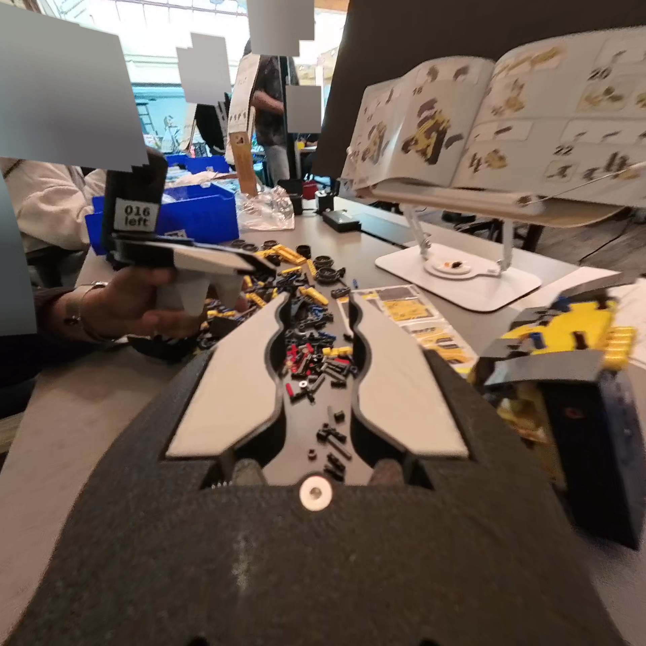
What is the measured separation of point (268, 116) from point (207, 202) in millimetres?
2266

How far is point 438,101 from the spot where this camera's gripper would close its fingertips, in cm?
31.4

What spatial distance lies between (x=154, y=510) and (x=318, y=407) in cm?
20.2

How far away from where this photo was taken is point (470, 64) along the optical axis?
0.967 ft

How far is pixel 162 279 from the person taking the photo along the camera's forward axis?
0.740 feet

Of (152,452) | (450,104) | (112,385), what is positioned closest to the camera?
(152,452)

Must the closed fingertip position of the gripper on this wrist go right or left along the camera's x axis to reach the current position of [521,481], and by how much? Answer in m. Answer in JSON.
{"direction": "right", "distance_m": 0.043}

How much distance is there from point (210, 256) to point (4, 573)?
0.763 feet

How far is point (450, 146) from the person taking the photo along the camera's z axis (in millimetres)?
315

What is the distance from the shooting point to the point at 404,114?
0.335 metres

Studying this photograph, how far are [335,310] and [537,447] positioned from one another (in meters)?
0.259

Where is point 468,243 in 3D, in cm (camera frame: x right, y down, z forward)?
(30.6, -16.8, 56.9)

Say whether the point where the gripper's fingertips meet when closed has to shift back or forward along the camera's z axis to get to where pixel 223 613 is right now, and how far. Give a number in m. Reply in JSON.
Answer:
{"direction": "back", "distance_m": 0.114}

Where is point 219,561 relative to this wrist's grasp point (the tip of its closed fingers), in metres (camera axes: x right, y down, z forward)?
(-0.017, 0.053, -0.109)

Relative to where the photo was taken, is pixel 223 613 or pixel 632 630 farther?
pixel 632 630

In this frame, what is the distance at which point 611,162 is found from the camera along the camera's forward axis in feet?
0.772

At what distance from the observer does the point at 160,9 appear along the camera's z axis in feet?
13.644

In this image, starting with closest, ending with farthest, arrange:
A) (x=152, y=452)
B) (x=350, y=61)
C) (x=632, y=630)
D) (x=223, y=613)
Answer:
(x=223, y=613) → (x=152, y=452) → (x=632, y=630) → (x=350, y=61)

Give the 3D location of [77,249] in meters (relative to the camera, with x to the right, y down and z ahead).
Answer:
(-0.714, -0.214, 0.790)

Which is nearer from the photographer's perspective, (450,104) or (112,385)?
(112,385)

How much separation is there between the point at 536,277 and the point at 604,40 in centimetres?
27.3

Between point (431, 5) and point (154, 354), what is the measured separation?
0.526m

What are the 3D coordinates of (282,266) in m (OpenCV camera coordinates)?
(-0.077, -0.106, 0.515)

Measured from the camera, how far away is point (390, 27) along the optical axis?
374 mm

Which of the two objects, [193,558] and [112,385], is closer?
[193,558]

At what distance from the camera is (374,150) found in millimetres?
386

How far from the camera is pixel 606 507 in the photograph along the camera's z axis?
14.7cm
